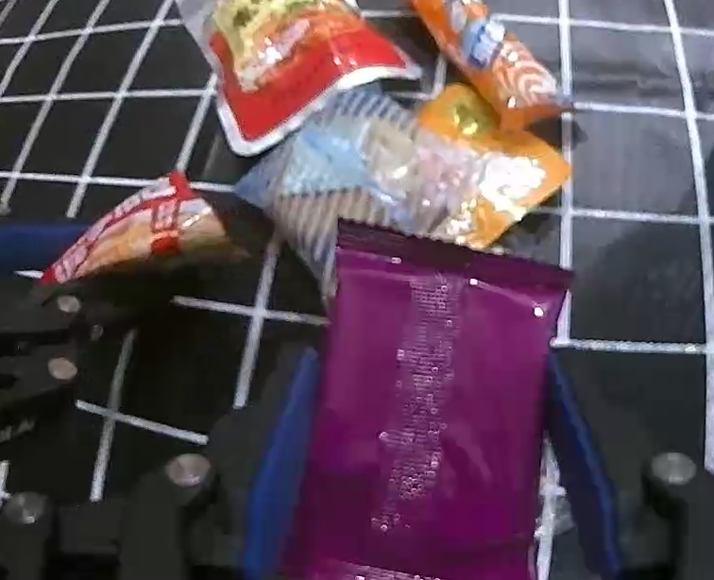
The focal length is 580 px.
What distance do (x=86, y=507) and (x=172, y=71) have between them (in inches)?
8.85

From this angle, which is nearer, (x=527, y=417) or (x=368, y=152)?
(x=527, y=417)

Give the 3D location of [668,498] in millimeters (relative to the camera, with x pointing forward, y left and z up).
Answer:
(66, -40, -30)

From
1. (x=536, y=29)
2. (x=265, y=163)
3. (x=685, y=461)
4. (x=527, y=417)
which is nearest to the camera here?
(x=685, y=461)

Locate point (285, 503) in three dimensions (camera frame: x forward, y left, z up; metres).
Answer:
(0.091, 0.012, -0.035)

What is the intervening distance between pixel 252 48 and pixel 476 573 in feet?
0.687

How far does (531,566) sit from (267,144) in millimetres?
167

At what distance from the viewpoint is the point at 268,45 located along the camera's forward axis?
22.2cm

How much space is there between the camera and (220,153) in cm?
22.7

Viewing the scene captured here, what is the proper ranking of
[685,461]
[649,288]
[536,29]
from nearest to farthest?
[685,461]
[649,288]
[536,29]

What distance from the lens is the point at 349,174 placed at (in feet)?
0.584

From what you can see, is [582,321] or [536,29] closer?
[582,321]

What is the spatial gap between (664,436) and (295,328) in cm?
12.5

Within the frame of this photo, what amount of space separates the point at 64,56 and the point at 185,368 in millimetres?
201

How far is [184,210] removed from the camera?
16.5cm

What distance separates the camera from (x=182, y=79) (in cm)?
24.7

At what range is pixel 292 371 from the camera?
106 millimetres

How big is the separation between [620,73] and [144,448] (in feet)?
0.759

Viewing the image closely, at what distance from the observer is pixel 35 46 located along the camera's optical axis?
0.286 m

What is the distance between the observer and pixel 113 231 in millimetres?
167

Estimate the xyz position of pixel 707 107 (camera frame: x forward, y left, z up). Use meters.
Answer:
(0.191, -0.139, 0.070)

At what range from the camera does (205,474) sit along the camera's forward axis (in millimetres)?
78

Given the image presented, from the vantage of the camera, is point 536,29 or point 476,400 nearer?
point 476,400
